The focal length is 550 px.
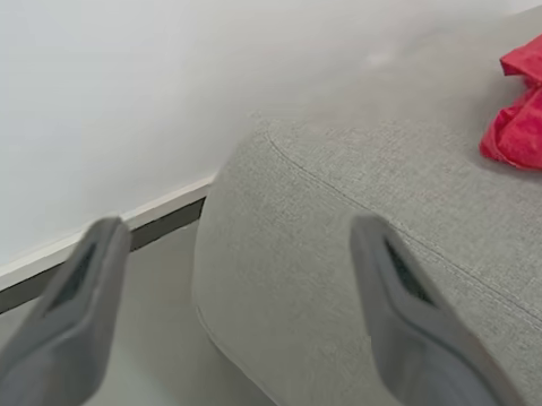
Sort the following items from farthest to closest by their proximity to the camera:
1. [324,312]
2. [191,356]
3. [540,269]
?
[191,356]
[324,312]
[540,269]

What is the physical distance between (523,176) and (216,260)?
0.26m

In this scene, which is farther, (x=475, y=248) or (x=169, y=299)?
(x=169, y=299)

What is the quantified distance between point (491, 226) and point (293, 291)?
154 mm

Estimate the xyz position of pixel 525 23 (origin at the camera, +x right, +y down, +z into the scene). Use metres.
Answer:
(0.305, -0.217, 0.677)

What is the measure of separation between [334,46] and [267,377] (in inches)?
23.15

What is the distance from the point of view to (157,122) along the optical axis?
70.4 cm

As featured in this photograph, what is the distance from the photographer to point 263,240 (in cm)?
45.9

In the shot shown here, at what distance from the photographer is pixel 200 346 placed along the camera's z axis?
2.228ft

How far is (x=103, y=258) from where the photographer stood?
0.306 ft

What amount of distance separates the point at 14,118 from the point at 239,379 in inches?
15.17

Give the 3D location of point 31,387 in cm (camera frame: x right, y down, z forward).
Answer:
(-3.1, 2.4, 7.0)

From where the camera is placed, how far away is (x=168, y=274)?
0.77 m

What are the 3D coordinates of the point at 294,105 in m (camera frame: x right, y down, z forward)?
(0.021, -0.090, 0.506)

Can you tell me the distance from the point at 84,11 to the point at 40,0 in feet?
0.17

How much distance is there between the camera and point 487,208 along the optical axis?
39.7cm

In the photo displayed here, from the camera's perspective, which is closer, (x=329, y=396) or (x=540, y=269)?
(x=540, y=269)

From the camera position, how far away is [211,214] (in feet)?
1.66

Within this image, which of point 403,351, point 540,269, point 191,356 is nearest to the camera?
point 403,351

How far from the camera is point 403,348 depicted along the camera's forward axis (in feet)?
0.27

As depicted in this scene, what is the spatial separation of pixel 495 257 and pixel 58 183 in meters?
0.48

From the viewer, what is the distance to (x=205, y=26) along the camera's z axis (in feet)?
2.21
